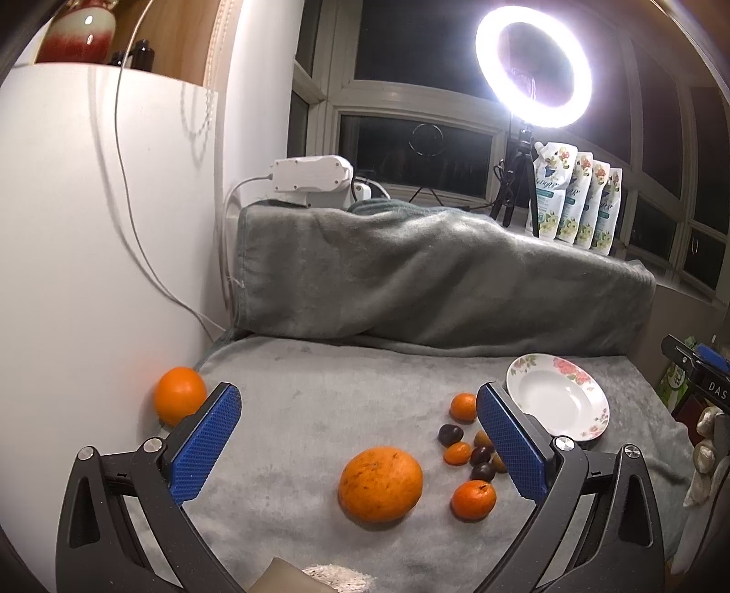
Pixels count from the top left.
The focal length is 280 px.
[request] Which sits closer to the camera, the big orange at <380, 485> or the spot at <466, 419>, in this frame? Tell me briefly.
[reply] The big orange at <380, 485> is in front.
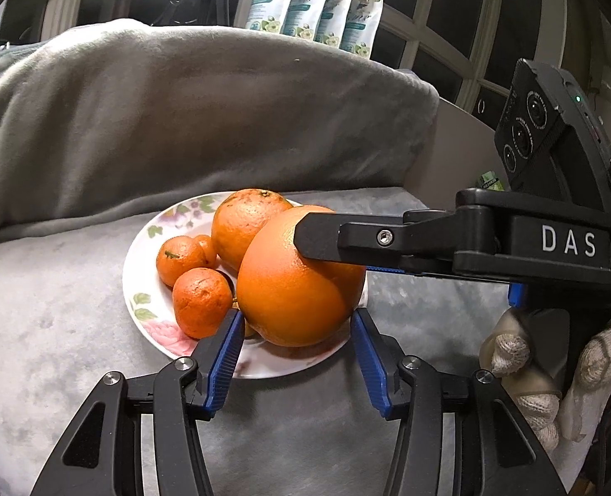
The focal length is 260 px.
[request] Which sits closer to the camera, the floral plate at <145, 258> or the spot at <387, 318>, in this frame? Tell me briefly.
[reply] The floral plate at <145, 258> is in front.
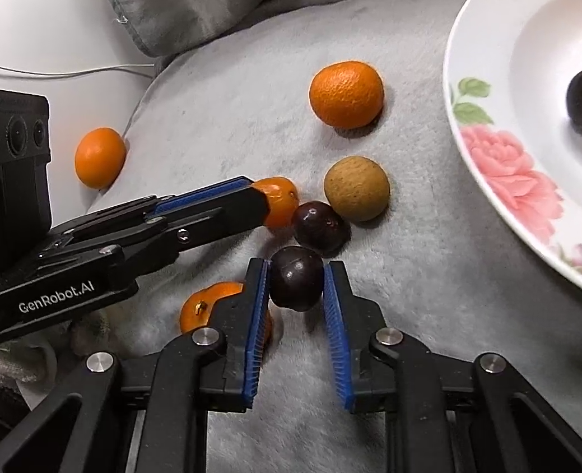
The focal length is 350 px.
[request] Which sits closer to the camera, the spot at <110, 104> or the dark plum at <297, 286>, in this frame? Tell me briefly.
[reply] The dark plum at <297, 286> is in front.
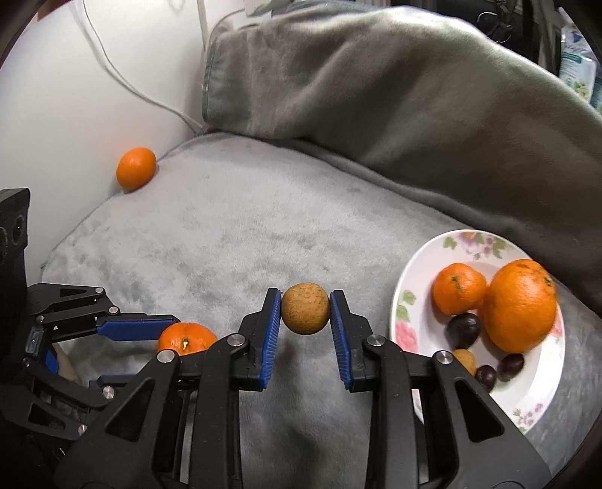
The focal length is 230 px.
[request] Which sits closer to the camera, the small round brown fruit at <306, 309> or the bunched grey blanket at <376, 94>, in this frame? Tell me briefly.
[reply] The small round brown fruit is in front.
